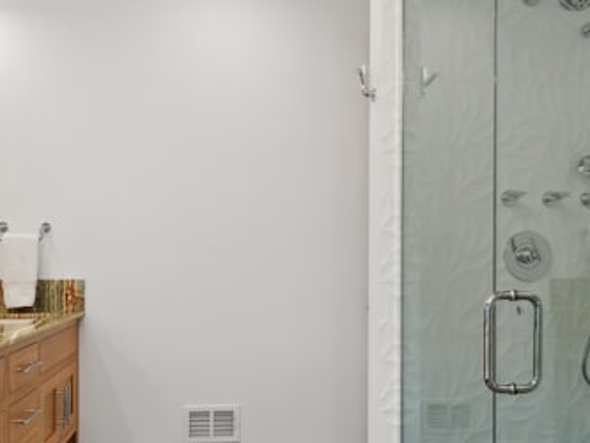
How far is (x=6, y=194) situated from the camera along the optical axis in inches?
107

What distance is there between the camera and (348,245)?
9.71 feet

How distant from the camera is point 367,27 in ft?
10.2

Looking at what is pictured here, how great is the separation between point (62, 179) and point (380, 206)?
1667mm

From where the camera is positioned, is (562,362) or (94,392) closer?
(562,362)

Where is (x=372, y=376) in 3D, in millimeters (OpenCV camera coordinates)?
(274, 550, 1915)

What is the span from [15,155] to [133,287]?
86 cm

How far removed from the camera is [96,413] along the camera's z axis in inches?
106

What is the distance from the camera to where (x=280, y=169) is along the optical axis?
116 inches

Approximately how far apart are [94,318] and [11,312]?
1.23 feet

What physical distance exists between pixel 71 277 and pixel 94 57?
3.62 feet

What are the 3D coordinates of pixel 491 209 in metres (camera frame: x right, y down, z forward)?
(0.51, -0.02, 1.46)

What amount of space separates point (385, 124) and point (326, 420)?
163 cm

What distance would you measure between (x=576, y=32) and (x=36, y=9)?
2540mm

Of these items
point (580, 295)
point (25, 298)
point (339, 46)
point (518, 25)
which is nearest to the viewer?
point (580, 295)

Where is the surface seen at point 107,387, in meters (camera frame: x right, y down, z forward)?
(-0.95, 0.84, 2.70)

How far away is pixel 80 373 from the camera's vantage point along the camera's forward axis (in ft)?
8.84

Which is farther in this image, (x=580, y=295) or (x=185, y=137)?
(x=185, y=137)

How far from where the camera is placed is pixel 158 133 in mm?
2872

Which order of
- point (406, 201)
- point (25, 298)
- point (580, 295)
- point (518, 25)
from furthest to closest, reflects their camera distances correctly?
1. point (25, 298)
2. point (406, 201)
3. point (518, 25)
4. point (580, 295)

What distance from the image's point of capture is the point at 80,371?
2.70 m

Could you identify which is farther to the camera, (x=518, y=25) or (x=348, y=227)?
(x=348, y=227)

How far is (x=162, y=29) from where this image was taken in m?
2.93
